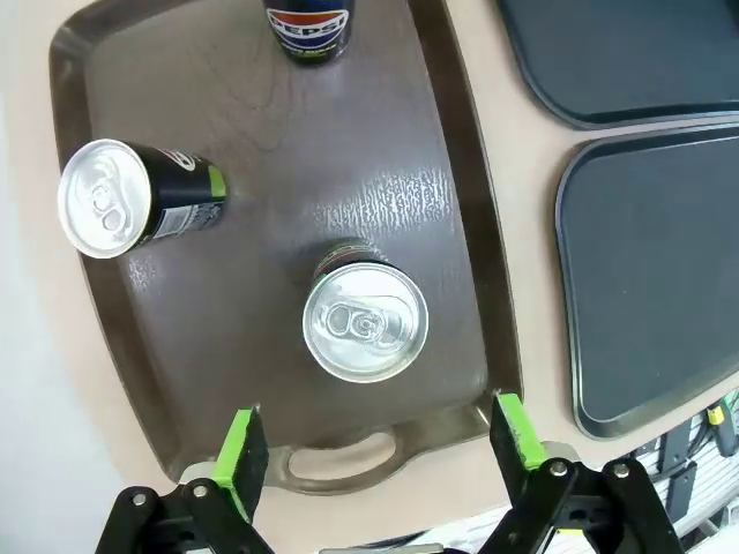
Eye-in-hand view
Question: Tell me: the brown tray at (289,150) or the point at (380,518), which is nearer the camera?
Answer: The brown tray at (289,150).

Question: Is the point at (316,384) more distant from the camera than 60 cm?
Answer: No.

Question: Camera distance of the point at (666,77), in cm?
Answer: Estimated at 26.9 cm.

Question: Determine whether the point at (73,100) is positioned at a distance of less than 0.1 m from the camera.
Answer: No.

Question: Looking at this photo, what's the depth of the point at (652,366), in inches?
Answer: Roughly 13.2 in from the viewpoint.

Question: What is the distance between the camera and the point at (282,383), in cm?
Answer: Somewhere near 30.1 cm.

